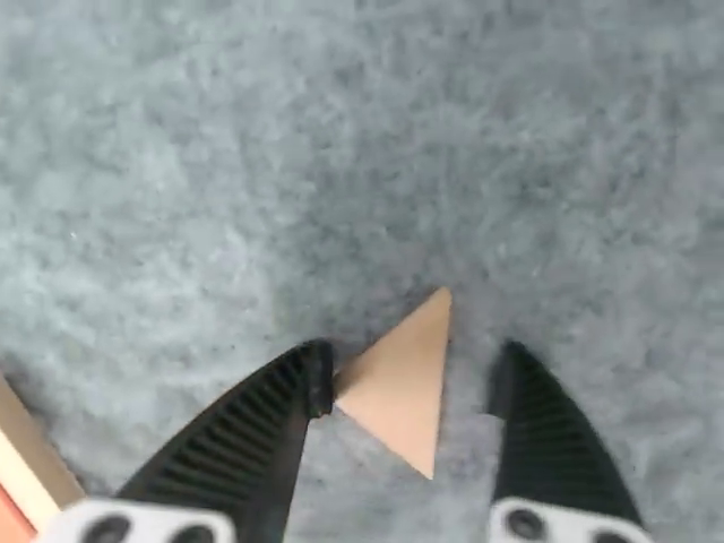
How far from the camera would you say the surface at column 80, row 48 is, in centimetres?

approx. 9.3cm

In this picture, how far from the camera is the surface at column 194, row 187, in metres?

approx. 0.101m

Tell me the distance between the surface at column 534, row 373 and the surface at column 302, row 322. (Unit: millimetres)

approx. 50mm

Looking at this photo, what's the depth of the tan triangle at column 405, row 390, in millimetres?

approx. 113mm

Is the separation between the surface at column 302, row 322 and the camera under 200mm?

yes

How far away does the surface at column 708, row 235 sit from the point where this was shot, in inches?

approx. 4.0in

